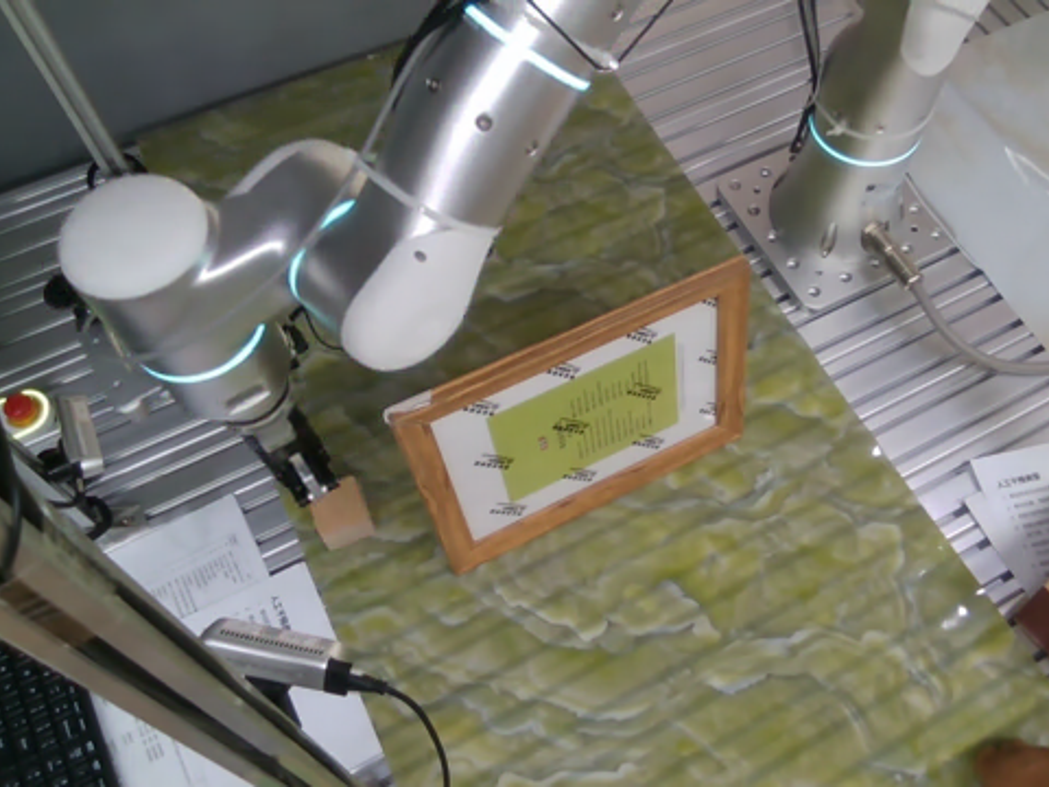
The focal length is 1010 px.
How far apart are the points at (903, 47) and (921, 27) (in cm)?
3.7
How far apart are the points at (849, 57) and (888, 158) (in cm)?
13.3
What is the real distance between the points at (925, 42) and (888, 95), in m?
0.078
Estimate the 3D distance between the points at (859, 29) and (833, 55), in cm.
5.6
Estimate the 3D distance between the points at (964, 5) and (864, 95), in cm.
13.2
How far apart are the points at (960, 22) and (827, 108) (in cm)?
16.7
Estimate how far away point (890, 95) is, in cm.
99.8
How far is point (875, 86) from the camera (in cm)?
99.4
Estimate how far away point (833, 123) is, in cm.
106.2
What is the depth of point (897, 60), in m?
0.959
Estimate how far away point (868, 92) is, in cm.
100.4
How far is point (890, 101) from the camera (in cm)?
100.5
